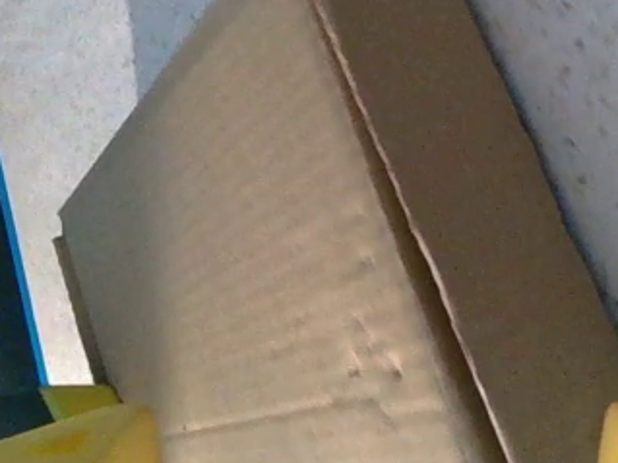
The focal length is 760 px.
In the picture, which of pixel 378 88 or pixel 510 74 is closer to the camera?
pixel 378 88

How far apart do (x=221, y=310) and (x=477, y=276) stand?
4.15 inches

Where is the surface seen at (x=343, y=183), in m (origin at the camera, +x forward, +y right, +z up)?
(0.184, 0.009, 0.012)

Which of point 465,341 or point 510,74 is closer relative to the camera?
point 465,341

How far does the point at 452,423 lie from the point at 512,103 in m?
0.09

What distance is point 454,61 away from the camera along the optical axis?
0.20 metres

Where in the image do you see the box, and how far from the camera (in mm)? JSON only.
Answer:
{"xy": [268, 250], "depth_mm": 222}

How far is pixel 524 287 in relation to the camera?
186 millimetres

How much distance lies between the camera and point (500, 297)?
18.1 cm

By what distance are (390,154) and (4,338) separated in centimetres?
67.8

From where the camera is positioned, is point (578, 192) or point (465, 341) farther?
point (578, 192)

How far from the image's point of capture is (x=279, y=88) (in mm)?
199

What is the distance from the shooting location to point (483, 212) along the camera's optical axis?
188 millimetres

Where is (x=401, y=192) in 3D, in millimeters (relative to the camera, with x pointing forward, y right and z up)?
(174, 22, 9)

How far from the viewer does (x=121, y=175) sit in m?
0.31

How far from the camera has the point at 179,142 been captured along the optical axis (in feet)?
0.85

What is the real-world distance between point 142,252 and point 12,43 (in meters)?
0.37

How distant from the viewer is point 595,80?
19.1 cm
